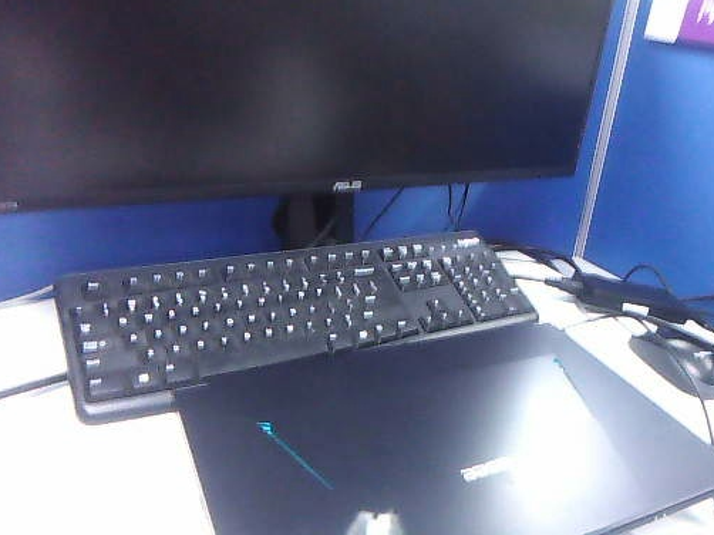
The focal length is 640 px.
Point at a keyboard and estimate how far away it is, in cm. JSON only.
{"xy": [278, 309], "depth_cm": 59.4}
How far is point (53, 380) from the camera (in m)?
0.51
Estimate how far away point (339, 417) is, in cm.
47.8
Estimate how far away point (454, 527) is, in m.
0.40
